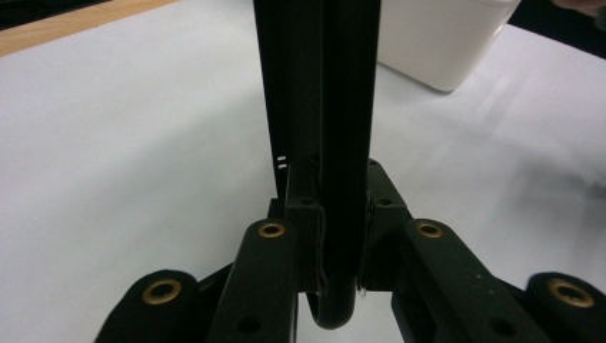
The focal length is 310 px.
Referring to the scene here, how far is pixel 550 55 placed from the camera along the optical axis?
388 millimetres

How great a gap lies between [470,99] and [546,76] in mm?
124

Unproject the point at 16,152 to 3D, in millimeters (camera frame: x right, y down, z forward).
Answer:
(-206, -14, 221)

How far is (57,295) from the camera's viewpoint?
0.16 metres

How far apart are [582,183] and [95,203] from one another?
368 mm

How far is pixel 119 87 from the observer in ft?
0.91

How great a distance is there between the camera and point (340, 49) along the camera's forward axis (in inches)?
2.39

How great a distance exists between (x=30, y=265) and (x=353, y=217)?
0.20 metres

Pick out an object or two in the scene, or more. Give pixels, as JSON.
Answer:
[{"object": "black phone case", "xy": [322, 107]}]

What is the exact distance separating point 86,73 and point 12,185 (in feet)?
0.42

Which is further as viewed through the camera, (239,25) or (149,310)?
(239,25)

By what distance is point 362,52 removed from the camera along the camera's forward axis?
6.1cm

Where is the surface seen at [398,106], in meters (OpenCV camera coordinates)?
(0.090, -0.062, 0.294)

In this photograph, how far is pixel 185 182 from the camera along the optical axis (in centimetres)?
21.7

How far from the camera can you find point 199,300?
0.06 meters

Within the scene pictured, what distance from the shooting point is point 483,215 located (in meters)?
0.22

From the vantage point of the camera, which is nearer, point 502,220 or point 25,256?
point 25,256

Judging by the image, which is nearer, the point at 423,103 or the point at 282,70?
the point at 282,70
